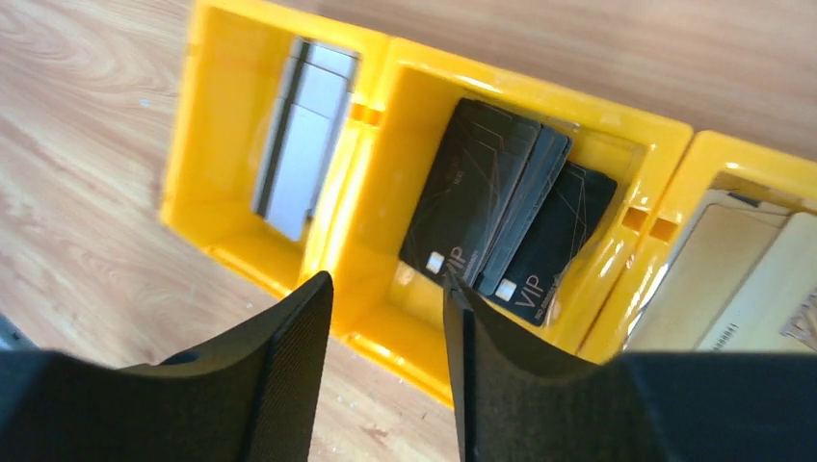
- distance from camera to the card at (x=577, y=201): 213mm.
- lateral correction for the yellow bin at (x=415, y=79): Right.
- gripper lateral delta to the card at (x=577, y=201): 95mm to the right.
